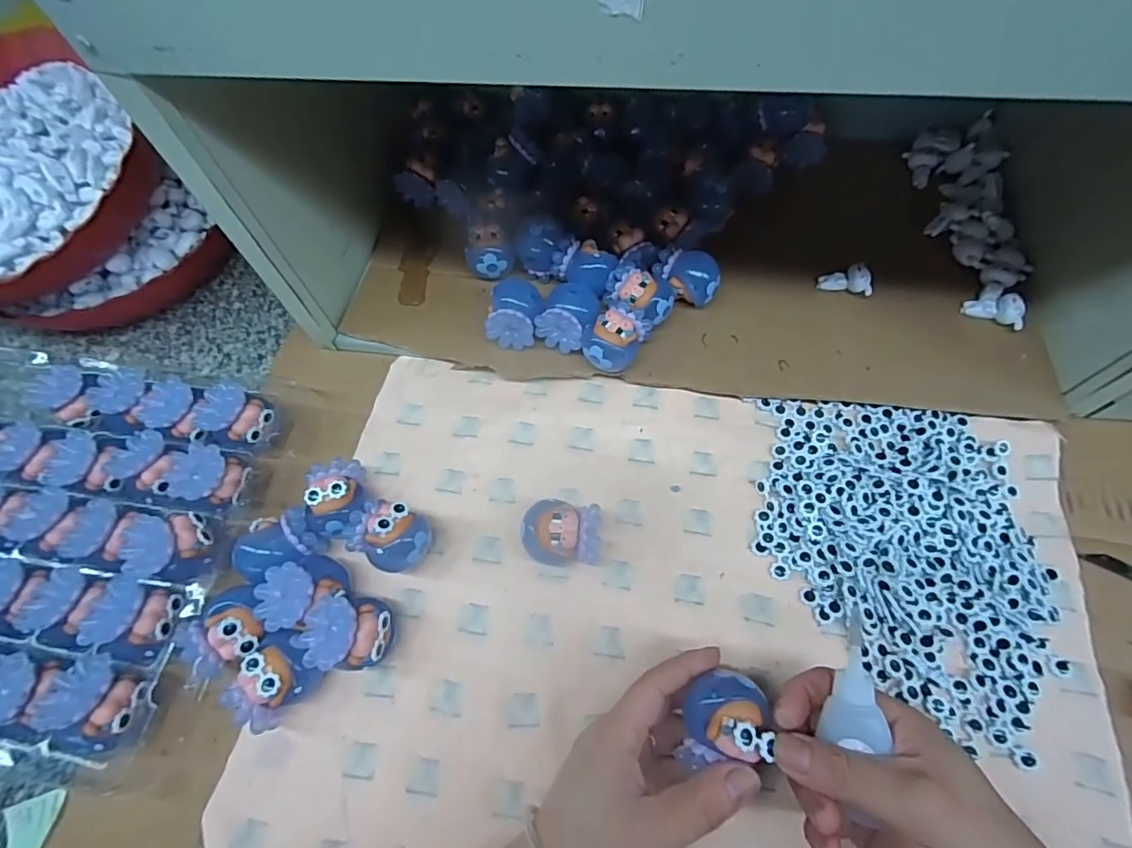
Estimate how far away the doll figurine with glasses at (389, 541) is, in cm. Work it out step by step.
Edge pixels: (360, 518), (428, 553)
True span ≈ 5.0 cm
Span in the image = √((428 − 360)² + (553 − 518)²) = 76 px
Focal length ≈ 500 px
Depth = focal length × true span / span in the image = 500 × 5.0 / 76 = 32.9 cm
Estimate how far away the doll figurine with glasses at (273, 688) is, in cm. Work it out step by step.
Edge pixels: (235, 715), (302, 651)
True span ≈ 5.4 cm
Span in the image = √((302 − 235)² + (715 − 651)²) = 93 px
Depth = focal length × true span / span in the image = 500 × 5.4 / 93 = 29.0 cm
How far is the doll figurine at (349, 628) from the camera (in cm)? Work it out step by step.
Edge pixels: (290, 637), (395, 637)
True span ≈ 6.3 cm
Span in the image = 395 − 290 = 105 px
Depth = focal length × true span / span in the image = 500 × 6.3 / 105 = 30.0 cm
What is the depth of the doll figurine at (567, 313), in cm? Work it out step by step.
Edge pixels: (582, 285), (550, 348)
True span ≈ 5.4 cm
Span in the image = √((582 − 550)² + (348 − 285)²) = 71 px
Depth = focal length × true span / span in the image = 500 × 5.4 / 71 = 38.0 cm
